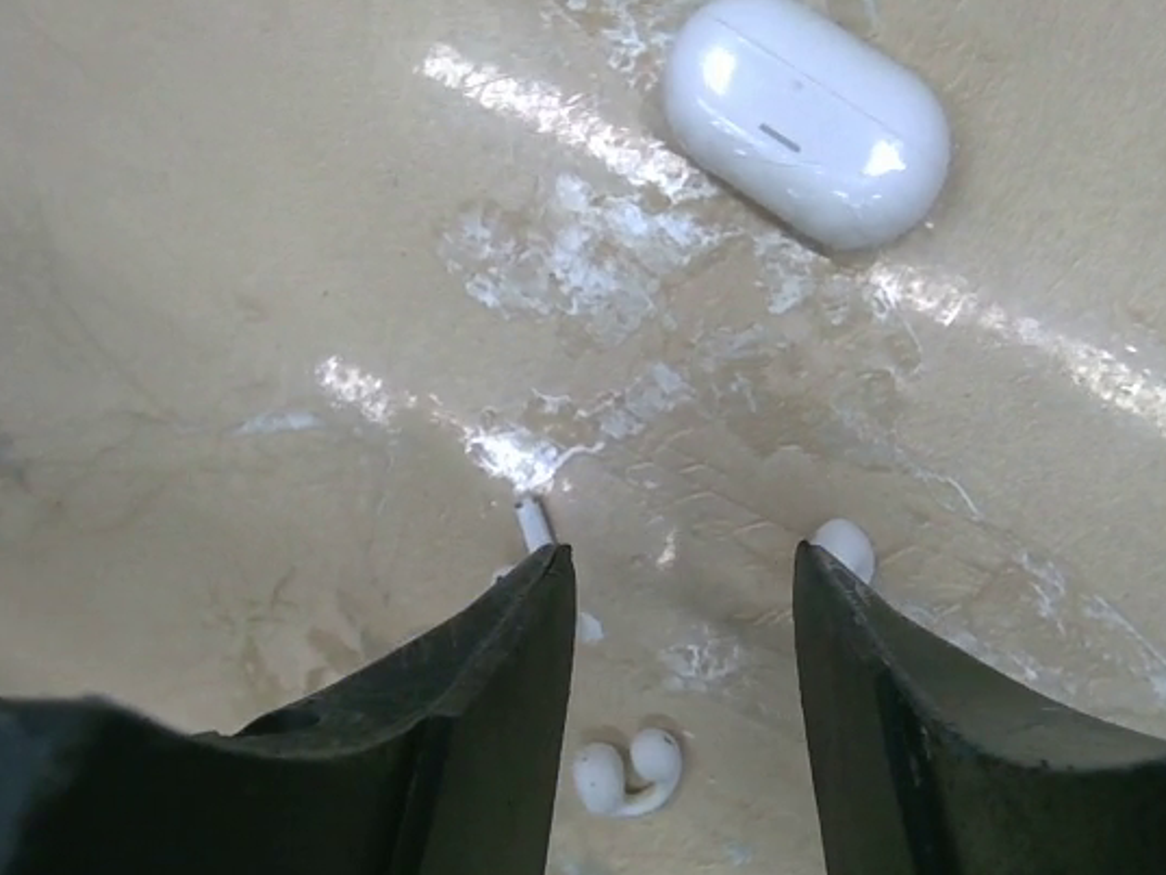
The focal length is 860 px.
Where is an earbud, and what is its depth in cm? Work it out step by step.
Location: (656, 756)
Edges: (578, 790), (681, 762)
Apparent span = sqrt((681 - 578)**2 + (790 - 762)**2) = 107 px
Real span ~ 2.7 cm
Depth = focal length * real span / apparent span = 860 * 2.7 / 107 = 21.7 cm
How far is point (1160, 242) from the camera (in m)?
0.192
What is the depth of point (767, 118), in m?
0.179
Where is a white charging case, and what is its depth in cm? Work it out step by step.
Location: (795, 111)
Edges: (678, 39), (933, 200)
Apparent span = sqrt((933 - 678)**2 + (200 - 39)**2) = 302 px
Real span ~ 6.5 cm
Depth = focal length * real span / apparent span = 860 * 6.5 / 302 = 18.5 cm
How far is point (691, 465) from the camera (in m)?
0.214
